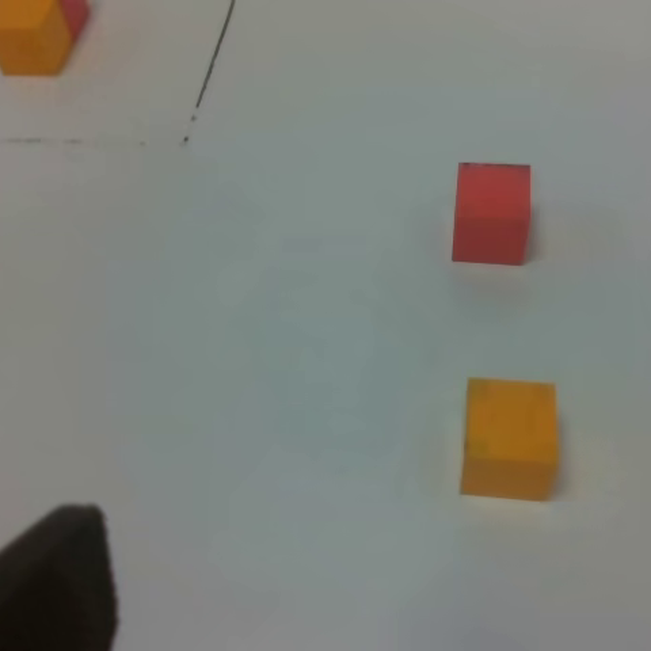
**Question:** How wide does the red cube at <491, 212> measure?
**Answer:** 4.0 centimetres

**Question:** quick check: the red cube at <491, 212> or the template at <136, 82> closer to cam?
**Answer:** The red cube

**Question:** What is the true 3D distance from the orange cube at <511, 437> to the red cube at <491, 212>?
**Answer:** 13.6 centimetres

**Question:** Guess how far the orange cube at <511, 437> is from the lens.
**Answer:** 35.7 centimetres

